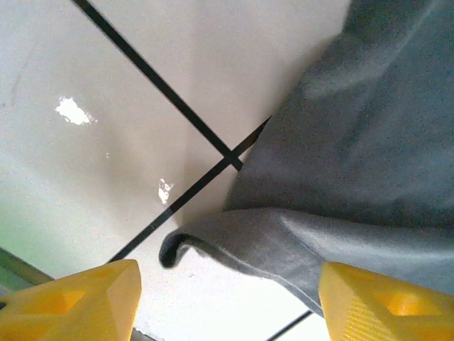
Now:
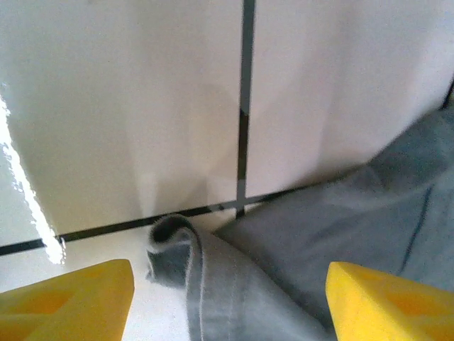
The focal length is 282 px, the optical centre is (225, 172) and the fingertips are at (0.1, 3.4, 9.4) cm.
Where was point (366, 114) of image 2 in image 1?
out of view
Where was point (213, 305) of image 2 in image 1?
[273, 263]
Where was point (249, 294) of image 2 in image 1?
[299, 239]
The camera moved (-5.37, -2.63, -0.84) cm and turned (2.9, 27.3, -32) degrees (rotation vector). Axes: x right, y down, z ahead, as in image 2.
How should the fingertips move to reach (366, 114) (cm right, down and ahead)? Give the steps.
Match in image 1: out of view, so can't triangulate
Estimated depth ≈ 11.4 cm
Right of the camera = (x - centre x) × depth / focal length = (366 - 225) × 11.4 / 282 = 5.7 cm
Down from the camera = (y - centre y) × depth / focal length = (114 - 172) × 11.4 / 282 = -2.3 cm
From the fingertips = (right, down, depth) - fingertips = (5.7, -2.3, 11.4) - (0.1, 3.4, 9.4) = (5.6, -5.7, 2.0) cm
Between the fingers? no
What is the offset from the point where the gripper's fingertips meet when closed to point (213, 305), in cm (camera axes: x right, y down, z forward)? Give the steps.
Match in image 1: (273, 263)
Lens distortion: small
Without the rotation = (273, 263) rotated by (-2.9, -27.3, 32) degrees = (75, 260)
Disparity in x = 75 - 213 = -138 px
Pixels from centre = 75 - 225 = -150 px
Depth = (focal length × move right - pixels from centre × move ahead) / disparity = (282 × (-5.37) - (-150) × (-0.84)) / (-138) = (-1514.34 - 126) / (-138) = -1640.34 / (-138) = 11.9 cm
Right of the camera = (x - centre x) × depth / focal length = (213 - 225) × 11.9 / 282 = -0.5 cm
Down from the camera = (y - centre y) × depth / focal length = (305 - 172) × 11.9 / 282 = 5.6 cm
From the fingertips = (right, down, depth) - fingertips = (-0.5, 5.6, 11.9) - (0.1, 3.4, 9.4) = (-0.6, 2.2, 2.5) cm
Between the fingers? no
